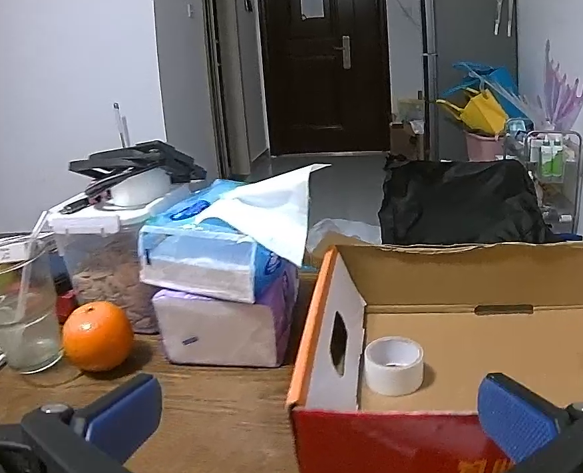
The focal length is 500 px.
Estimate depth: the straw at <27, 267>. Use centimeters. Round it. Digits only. 40
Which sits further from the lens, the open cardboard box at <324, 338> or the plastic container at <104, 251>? plastic container
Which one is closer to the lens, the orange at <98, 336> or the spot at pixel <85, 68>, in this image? orange at <98, 336>
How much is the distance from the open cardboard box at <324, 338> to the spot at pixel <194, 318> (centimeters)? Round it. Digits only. 12
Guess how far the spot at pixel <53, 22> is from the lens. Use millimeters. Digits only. 2473
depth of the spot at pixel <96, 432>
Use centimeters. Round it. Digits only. 10
